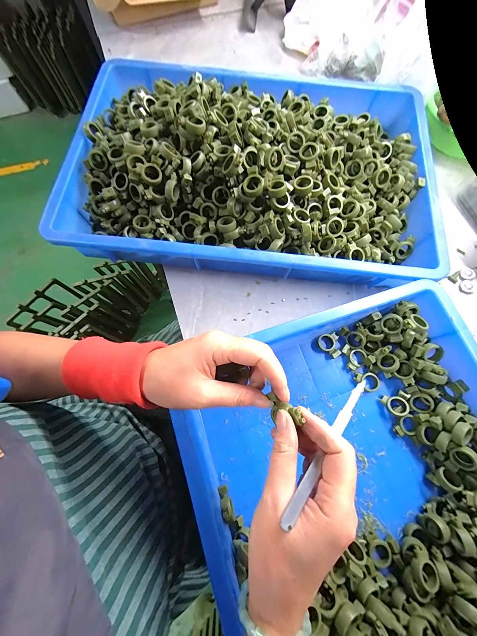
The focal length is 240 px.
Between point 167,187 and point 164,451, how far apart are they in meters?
0.380

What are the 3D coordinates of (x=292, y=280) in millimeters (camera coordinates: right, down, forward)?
(88, -61, 398)

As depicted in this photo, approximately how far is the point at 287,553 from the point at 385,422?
0.244m

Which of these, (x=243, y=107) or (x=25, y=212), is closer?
(x=243, y=107)

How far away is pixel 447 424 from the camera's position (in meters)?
0.300

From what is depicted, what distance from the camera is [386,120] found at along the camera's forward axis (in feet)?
1.494

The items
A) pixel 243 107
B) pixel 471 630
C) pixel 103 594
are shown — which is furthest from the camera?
pixel 243 107

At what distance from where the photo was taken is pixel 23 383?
0.841ft

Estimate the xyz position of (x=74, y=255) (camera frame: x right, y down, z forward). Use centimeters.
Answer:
(-88.9, -33.9, 130.4)

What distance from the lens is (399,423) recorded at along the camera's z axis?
1.077 ft

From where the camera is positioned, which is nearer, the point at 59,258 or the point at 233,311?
the point at 233,311

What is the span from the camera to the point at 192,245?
12.88 inches

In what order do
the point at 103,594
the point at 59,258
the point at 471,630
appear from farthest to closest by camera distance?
the point at 59,258, the point at 471,630, the point at 103,594

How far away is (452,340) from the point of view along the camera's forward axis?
1.023 ft

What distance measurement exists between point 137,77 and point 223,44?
27.7 centimetres

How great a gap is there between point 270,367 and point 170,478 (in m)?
0.264

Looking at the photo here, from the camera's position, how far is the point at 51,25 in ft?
3.581

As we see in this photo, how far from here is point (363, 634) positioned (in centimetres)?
23.6

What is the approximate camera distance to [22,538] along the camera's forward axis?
155 mm

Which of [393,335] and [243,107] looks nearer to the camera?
[393,335]

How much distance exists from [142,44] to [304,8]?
36.6cm

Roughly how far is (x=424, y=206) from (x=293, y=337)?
29.7cm

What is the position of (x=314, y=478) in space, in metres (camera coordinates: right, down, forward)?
(0.058, 0.122, 0.183)
